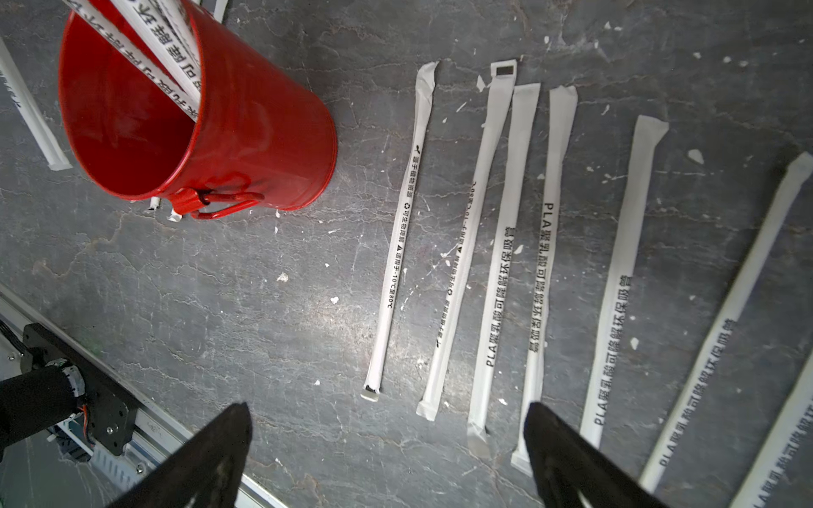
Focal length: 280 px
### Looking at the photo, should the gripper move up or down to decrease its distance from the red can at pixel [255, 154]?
Up.

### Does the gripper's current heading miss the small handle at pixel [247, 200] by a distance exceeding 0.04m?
Yes.

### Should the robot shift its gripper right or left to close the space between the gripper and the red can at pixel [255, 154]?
Left.

